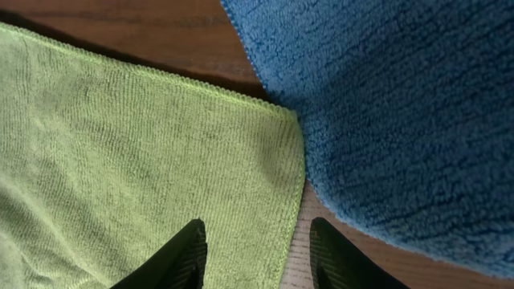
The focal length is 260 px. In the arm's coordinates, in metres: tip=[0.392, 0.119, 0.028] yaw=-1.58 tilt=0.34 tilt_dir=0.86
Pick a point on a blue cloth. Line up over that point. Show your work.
Blue cloth: at (389, 71)
Where the gripper would land: (275, 196)
Gap right in the image ≈ 0.043 m
Gap up in the image ≈ 0.060 m
Image right, in the arm's axes = (cos(yaw), sin(yaw)) = (cos(-1.58), sin(-1.58)) = (-0.009, -1.000)
Image up, in the arm's axes = (-sin(yaw), cos(yaw)) = (1.000, -0.009)
Move = gap right × image right + gap up × image up = 0.043 × (-0.009, -1.000) + 0.060 × (1.000, -0.009) = (0.060, -0.044) m
New position = tip + move = (0.392, 0.119) + (0.060, -0.044) = (0.452, 0.075) m
Distance to move = √(0.060² + (-0.044)²) = 0.074 m
Already lined up (within 0.02 m)? 0.074 ≥ 0.02, so no
